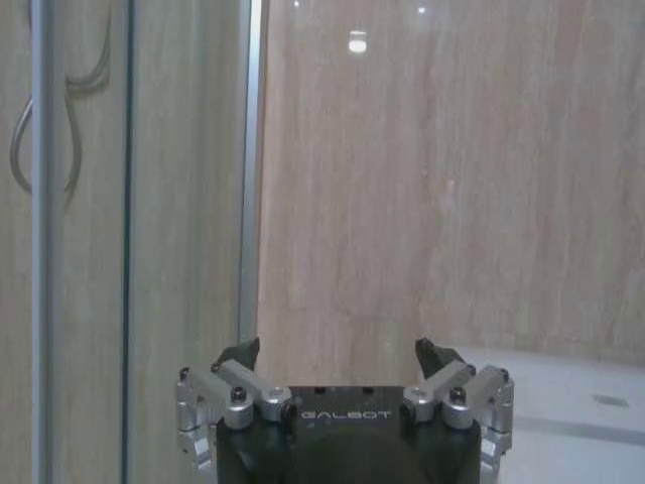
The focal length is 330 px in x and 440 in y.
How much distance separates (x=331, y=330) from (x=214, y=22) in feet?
1.729

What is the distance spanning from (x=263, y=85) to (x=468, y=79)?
429mm

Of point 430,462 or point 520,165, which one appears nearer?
point 430,462

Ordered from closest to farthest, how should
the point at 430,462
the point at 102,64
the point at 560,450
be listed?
the point at 430,462 → the point at 560,450 → the point at 102,64

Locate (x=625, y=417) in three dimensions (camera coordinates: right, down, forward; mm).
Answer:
(394, 168, 425)

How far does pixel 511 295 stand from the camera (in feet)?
2.251

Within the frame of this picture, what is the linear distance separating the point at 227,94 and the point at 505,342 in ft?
2.304

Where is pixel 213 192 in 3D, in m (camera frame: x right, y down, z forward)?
(-0.221, -0.081, 0.643)

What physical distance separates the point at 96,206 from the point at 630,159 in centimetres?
113.7

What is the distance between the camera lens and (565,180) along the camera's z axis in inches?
26.08

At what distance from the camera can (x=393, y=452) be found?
10.4 centimetres

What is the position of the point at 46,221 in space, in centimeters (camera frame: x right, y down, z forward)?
(-24.6, -1.7, 28.8)

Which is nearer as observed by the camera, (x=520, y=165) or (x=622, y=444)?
(x=622, y=444)

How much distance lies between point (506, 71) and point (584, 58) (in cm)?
14.9

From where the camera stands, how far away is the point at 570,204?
0.664 metres

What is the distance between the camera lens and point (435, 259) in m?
0.697

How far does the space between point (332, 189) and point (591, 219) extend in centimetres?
53.5

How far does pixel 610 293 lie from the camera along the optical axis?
665mm

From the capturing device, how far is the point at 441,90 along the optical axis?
2.224ft

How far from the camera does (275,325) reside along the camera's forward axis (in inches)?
28.46

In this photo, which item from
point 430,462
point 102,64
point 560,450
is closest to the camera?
point 430,462

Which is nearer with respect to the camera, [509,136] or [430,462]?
[430,462]

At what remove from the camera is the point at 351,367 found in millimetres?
710
